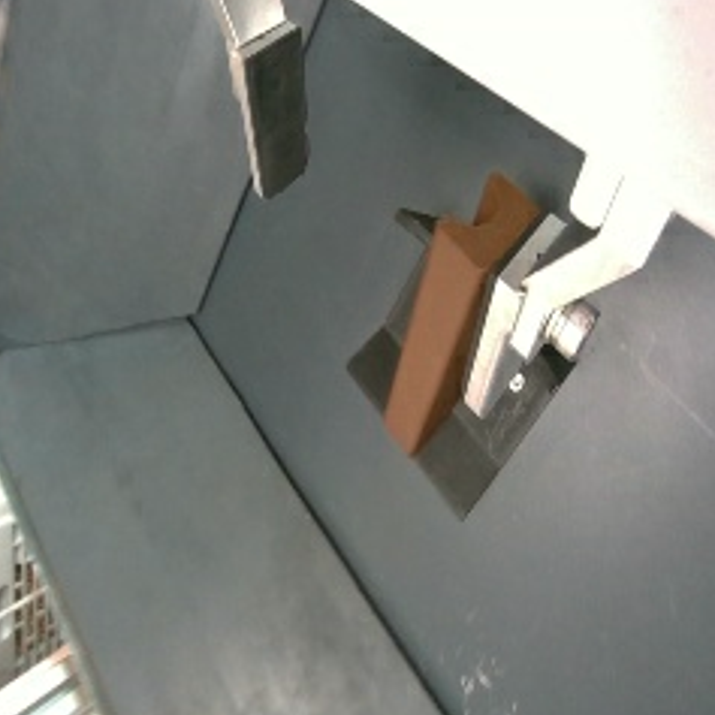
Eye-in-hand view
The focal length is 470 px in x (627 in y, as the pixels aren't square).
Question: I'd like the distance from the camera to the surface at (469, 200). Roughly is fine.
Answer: About 0.34 metres.

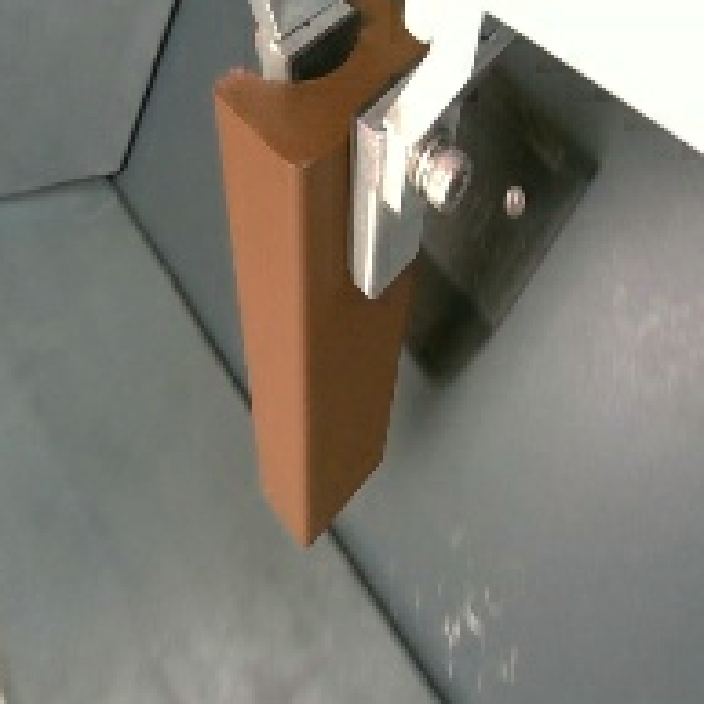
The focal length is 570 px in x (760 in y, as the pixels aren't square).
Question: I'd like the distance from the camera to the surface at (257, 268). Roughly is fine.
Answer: About 0.14 metres.

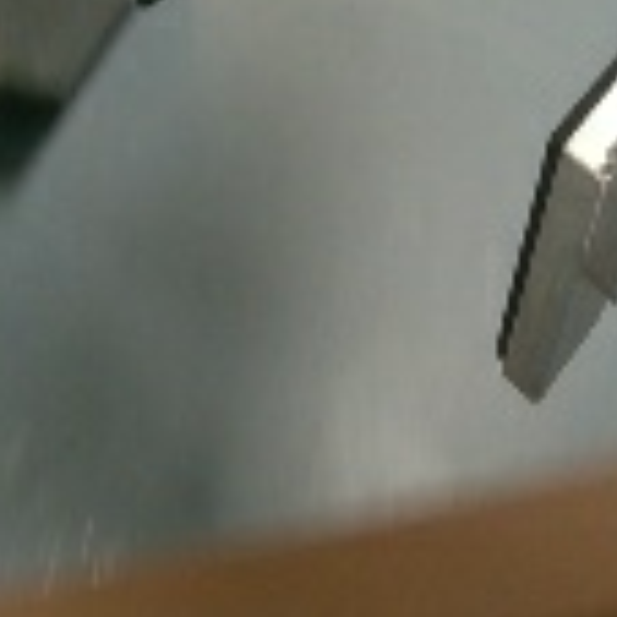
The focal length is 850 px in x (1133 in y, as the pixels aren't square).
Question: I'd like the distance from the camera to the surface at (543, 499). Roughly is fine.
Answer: About 0.19 metres.

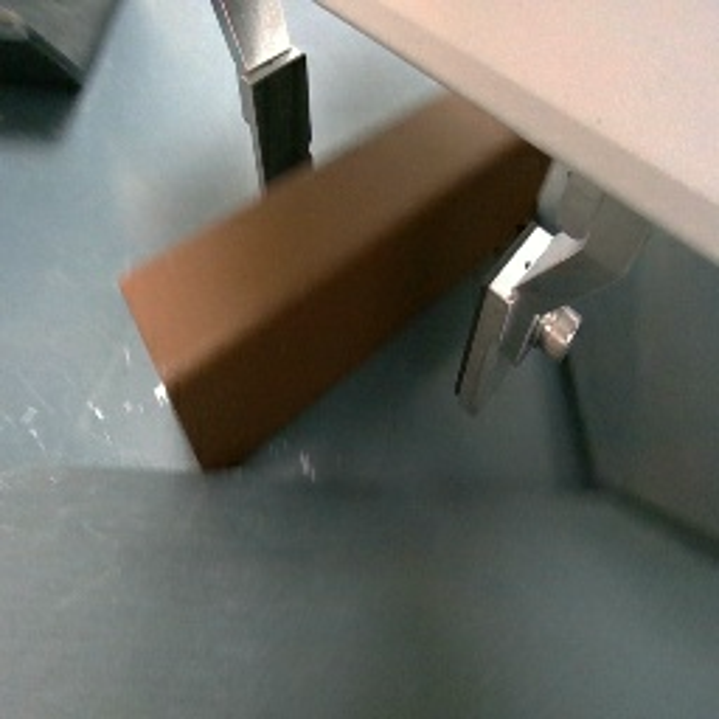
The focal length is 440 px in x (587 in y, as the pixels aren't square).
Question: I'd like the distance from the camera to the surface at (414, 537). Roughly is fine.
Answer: About 0.11 metres.

